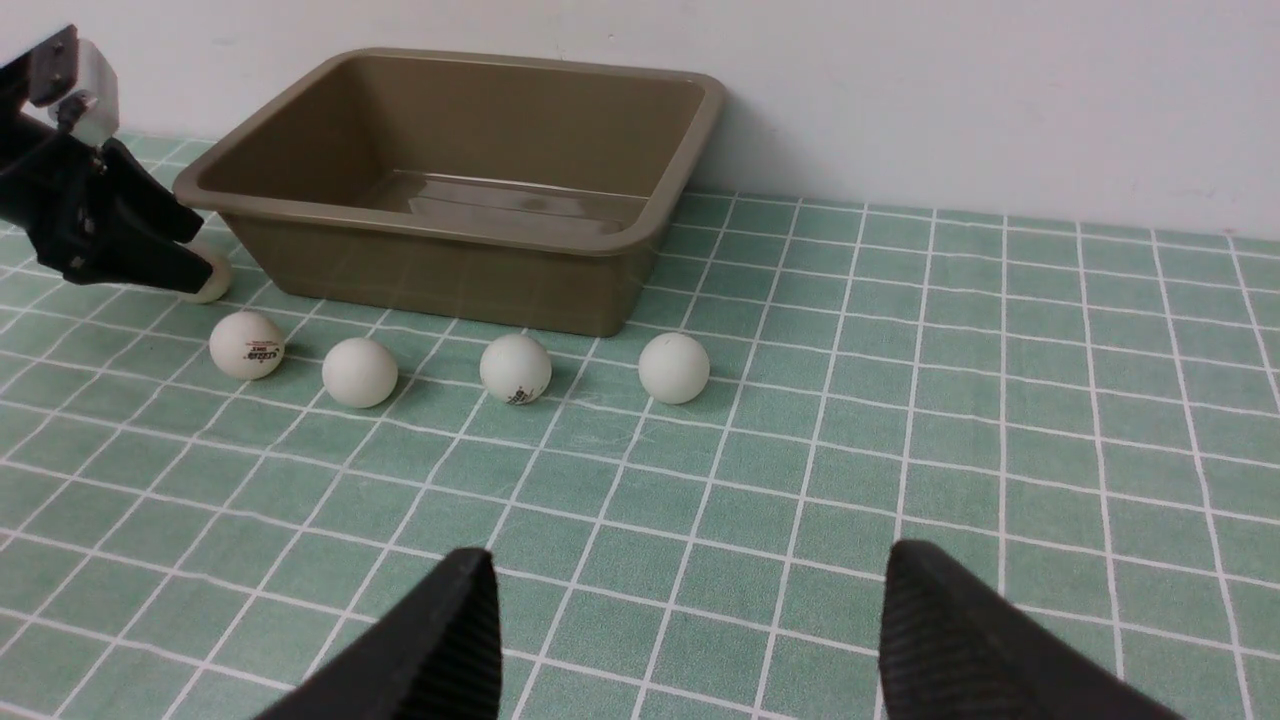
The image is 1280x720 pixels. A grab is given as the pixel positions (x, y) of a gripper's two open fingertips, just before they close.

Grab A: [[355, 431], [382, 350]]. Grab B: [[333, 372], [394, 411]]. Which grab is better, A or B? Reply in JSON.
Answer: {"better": "B", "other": "blocked"}

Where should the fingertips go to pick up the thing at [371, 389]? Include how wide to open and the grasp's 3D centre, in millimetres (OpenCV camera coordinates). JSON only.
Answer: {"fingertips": [[305, 397], [427, 381]], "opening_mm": 69, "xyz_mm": [-170, 8, 527]}

